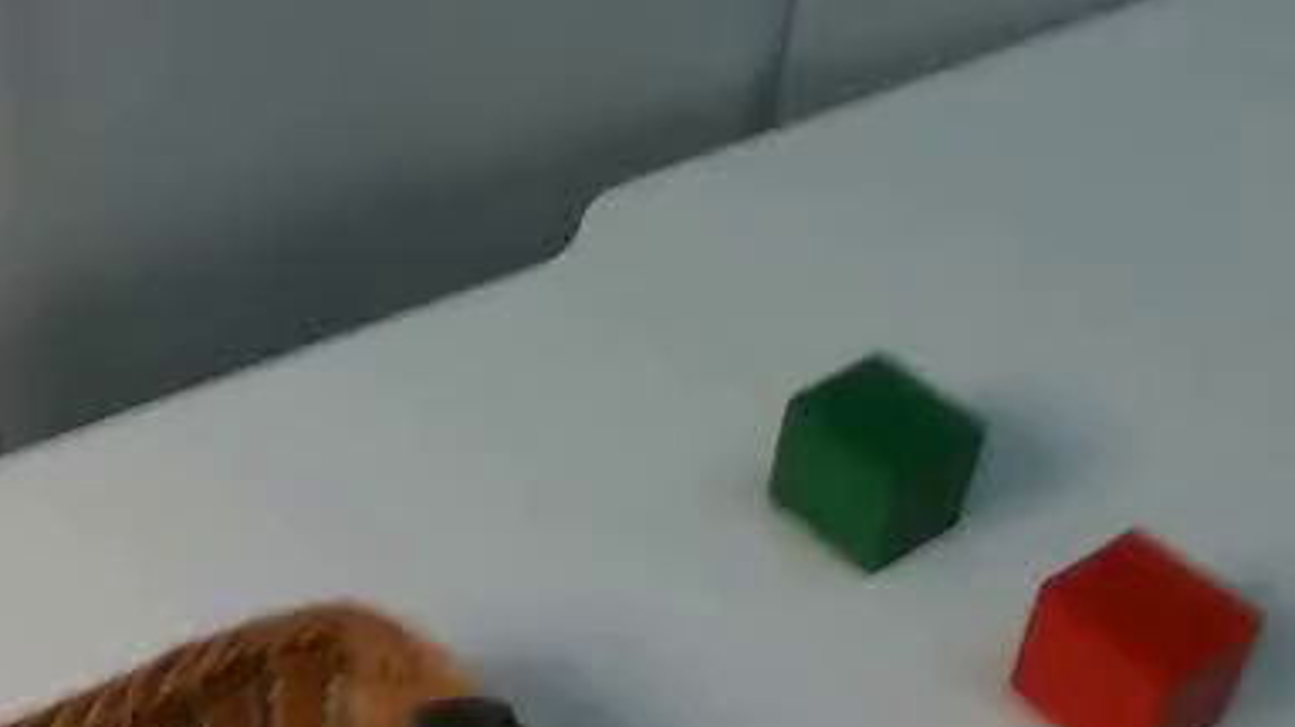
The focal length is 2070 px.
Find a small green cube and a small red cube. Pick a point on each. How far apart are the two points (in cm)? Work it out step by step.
Small green cube: pixel (874, 461), depth: about 71.5 cm
Small red cube: pixel (1134, 647), depth: about 64.6 cm
Gap across the image: about 8.3 cm
Depth gap = 71.5 - 64.6 = 6.9 cm
Distance = sqrt(gap across the image^2 + depth gap^2) = sqrt(8.3^2 + 6.9^2) = 10.8 cm
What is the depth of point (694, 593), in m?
0.73
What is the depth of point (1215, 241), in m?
0.93
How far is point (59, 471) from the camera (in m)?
0.76
